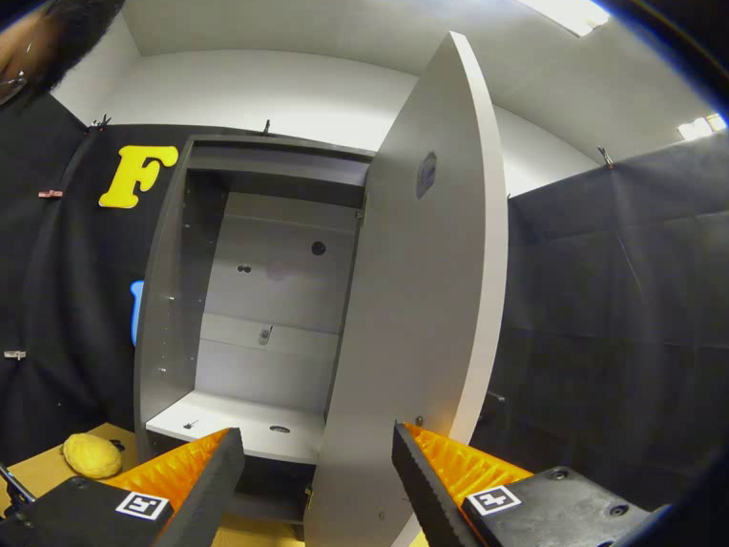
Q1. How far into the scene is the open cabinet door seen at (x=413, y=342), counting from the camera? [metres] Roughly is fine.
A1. 0.24 m

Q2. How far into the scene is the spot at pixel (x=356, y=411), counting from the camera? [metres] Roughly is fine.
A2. 0.34 m

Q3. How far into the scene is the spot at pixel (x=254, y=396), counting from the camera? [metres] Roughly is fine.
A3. 0.88 m

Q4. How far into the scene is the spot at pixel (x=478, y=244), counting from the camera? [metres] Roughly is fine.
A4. 0.17 m

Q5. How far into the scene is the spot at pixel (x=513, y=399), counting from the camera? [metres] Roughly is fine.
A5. 1.05 m

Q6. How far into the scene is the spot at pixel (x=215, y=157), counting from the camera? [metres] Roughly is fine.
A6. 0.60 m

